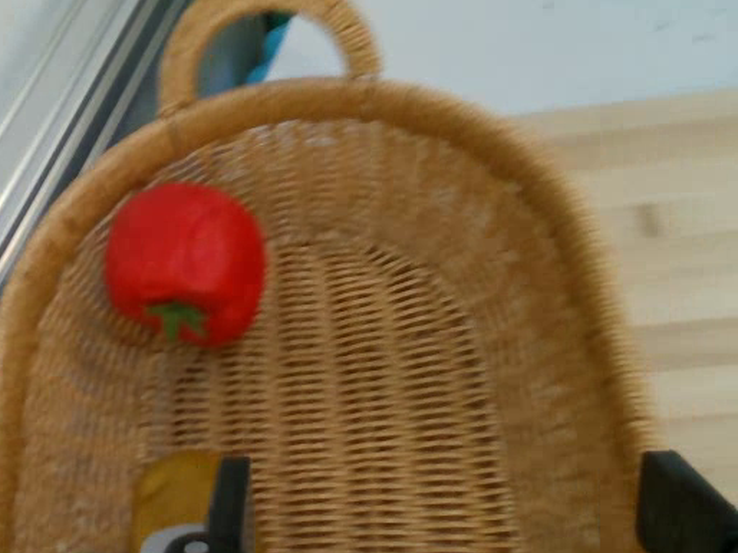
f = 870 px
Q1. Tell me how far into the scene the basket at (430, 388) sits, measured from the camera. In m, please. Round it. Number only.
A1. 0.40

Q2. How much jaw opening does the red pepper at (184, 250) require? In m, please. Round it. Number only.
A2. 0.07

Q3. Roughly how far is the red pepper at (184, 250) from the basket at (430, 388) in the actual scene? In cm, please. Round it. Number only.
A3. 13

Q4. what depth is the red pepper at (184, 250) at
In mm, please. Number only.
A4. 381

